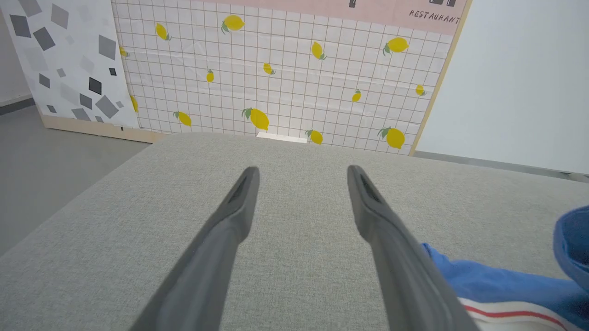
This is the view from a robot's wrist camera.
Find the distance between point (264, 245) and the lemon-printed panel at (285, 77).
75.7 centimetres
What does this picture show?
It shows a gripper's view across a grey surface, with fabric at the lower right and a decorated panel at the back.
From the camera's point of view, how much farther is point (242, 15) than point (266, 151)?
36.5 centimetres
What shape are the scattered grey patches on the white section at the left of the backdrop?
Squares or tilted four-sided shapes
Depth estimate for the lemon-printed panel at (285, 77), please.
87.3 centimetres
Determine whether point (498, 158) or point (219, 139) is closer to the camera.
Point (219, 139)
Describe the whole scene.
Two dark gripper fingers reach over a mostly empty grey, speckled surface. Behind it stands a panel with a grid pattern, yellow lemons and a pink band along the top, next to a white section with grey patches. Some blue and white fabric with a red stripe lies at the lower right.
